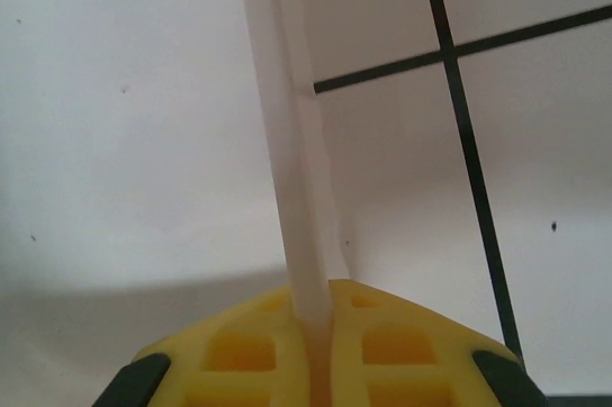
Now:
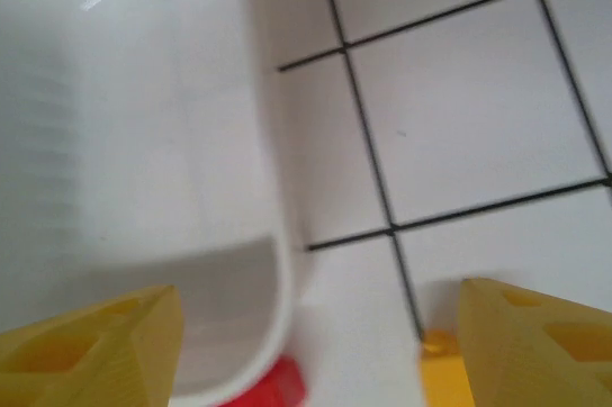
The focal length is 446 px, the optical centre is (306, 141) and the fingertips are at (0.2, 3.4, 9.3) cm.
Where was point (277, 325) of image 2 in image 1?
out of view
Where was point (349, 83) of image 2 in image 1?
[458, 121]
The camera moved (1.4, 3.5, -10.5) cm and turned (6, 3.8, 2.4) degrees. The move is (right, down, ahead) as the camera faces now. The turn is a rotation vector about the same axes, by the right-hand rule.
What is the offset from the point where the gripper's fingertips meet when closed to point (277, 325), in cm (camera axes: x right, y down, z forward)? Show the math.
Match in image 1: out of view, so can't triangulate
Depth ≈ 16.5 cm
Right of the camera = (x − centre x) × depth ÷ focal length = (277 − 306) × 16.5 ÷ 446 = -1.1 cm
Down from the camera = (y − centre y) × depth ÷ focal length = (325 − 141) × 16.5 ÷ 446 = 6.8 cm
From the fingertips = (right, down, depth) − fingertips = (-1.1, 6.8, 16.5) − (0.2, 3.4, 9.3) = (-1.3, 3.4, 7.2) cm
If I closed now, would that point be between the fingertips? no
